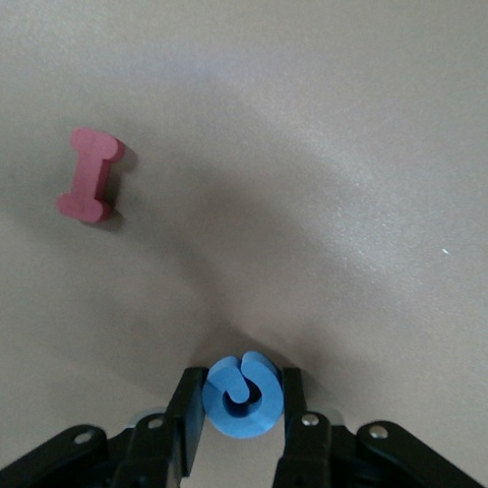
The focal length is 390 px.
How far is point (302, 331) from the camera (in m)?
0.148
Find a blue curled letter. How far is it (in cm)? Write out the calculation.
Location: (242, 390)
Edges: (235, 356), (250, 436)
Size in the image = √((250 − 235)² + (436 − 356)²) = 81 px
Physical size ≈ 2.9 cm
Distance = focal length × physical size ÷ size in the image = 390 × 2.9 ÷ 81 = 14.0 cm
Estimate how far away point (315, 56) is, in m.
0.136
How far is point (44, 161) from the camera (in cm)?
13.9
